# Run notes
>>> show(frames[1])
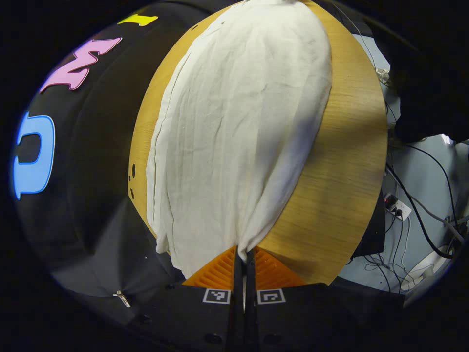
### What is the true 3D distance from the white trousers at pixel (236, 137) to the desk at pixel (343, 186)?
10.7 cm

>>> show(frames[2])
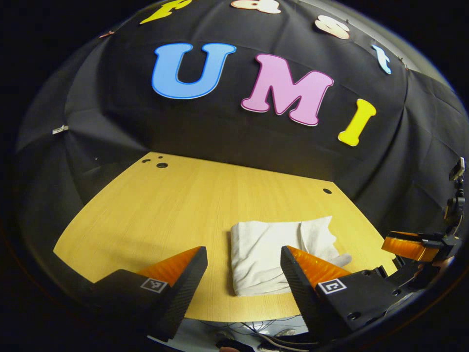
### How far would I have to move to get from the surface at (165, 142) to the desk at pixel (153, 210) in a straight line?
44.5 cm

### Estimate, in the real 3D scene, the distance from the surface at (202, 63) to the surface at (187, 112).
25.8 cm

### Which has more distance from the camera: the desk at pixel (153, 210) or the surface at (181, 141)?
the surface at (181, 141)

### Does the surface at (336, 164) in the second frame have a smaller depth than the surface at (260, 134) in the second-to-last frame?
no

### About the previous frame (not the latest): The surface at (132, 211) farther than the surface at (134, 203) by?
11.7 cm

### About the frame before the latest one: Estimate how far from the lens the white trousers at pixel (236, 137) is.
14.7 cm

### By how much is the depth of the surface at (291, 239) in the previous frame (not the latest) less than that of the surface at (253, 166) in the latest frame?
72.5 cm

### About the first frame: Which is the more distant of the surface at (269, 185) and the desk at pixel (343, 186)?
the surface at (269, 185)

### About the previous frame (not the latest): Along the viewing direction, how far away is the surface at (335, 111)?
8.6 cm

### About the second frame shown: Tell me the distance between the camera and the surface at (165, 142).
74.0 cm

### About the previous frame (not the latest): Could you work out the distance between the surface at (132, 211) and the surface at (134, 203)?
17.4 cm

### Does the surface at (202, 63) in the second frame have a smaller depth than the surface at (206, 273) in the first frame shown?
no

